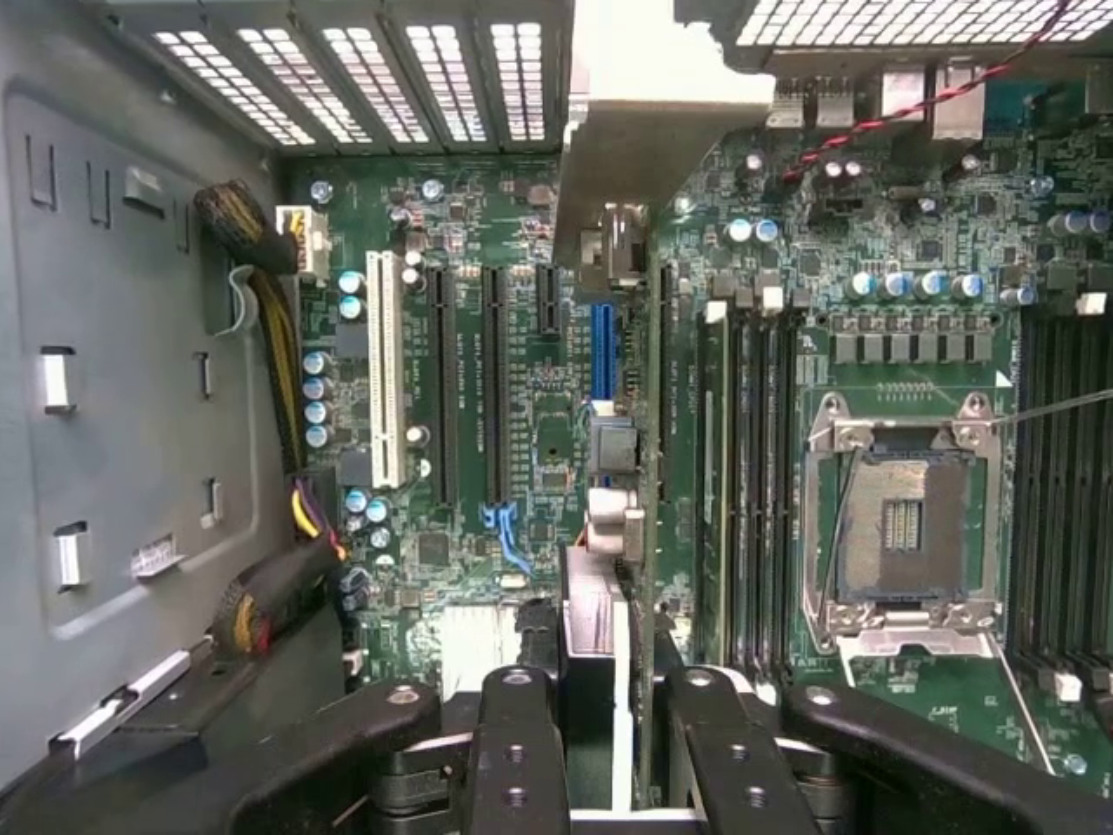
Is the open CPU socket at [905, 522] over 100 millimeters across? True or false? false
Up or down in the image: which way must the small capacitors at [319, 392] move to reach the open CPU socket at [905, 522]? down
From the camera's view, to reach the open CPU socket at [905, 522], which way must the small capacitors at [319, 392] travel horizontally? right
